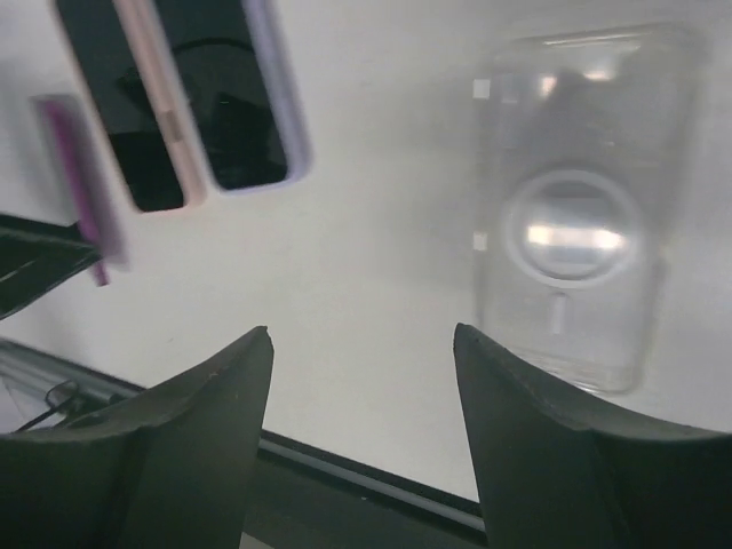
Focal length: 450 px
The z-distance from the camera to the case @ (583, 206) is 7.3 inches.
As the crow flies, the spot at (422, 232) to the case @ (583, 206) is 3.0 inches.
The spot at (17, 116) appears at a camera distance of 14.9 inches.
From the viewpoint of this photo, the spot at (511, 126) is 7.3 inches away.
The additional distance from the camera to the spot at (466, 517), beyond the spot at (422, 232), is 3.1 inches.
